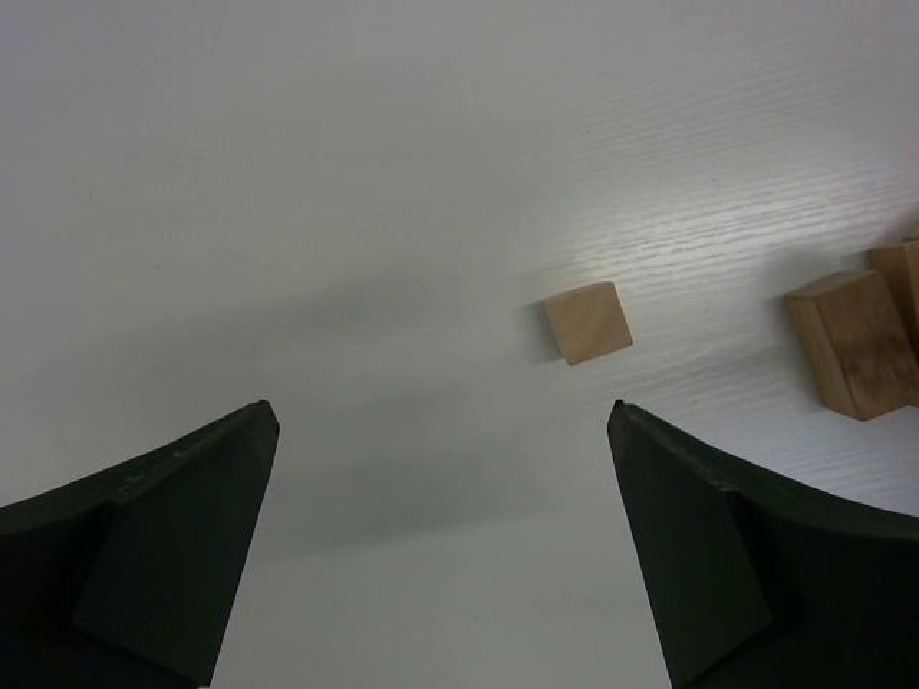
The Euclidean distance from the gripper fingertips to the larger tan block at 847,322 is 19.4 centimetres.
Along the tool axis, the small tan cube at 585,316 sits beyond the tool tip by 8.5 centimetres.
To center on the small tan cube at 585,316, the arm must translate right.
